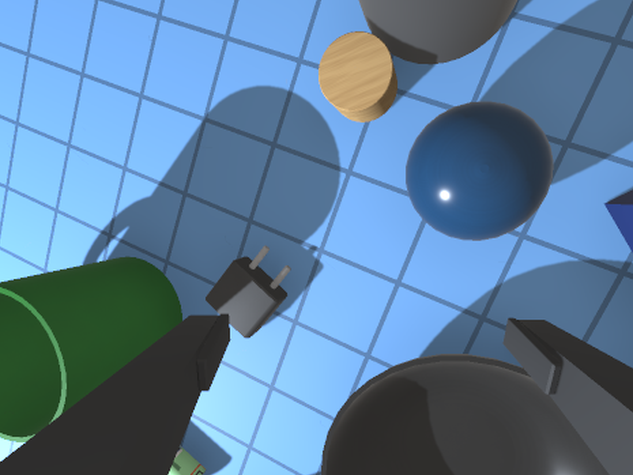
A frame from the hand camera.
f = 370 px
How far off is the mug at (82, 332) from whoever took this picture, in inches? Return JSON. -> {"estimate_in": 7.9}
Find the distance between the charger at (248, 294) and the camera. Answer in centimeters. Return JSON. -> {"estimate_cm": 23.5}
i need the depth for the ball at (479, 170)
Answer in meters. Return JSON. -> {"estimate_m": 0.147}
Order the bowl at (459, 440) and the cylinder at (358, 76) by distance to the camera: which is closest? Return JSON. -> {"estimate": "cylinder"}
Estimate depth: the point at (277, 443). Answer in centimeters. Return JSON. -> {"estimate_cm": 26.6}
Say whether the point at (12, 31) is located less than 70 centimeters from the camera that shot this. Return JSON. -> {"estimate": true}
